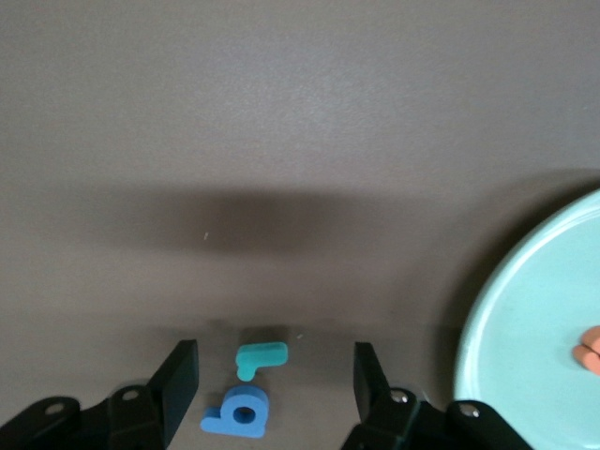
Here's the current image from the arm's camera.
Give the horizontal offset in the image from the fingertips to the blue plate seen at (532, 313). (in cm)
right by 12.7 cm
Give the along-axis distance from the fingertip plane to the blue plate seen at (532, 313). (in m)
around 0.019 m
